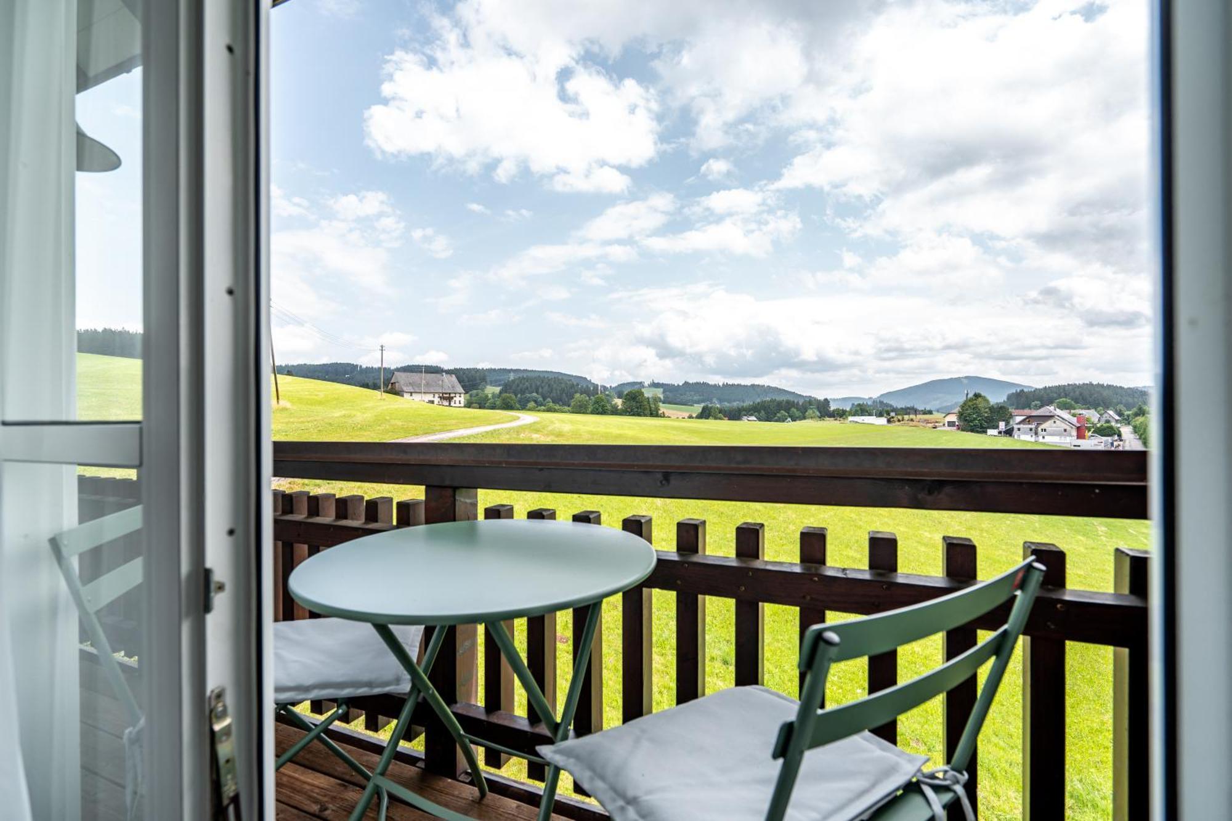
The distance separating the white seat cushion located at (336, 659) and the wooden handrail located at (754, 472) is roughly 1.08 m.
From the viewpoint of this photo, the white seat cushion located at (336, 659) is 1.61 m away.
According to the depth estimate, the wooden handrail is 1.62 m from the camera.
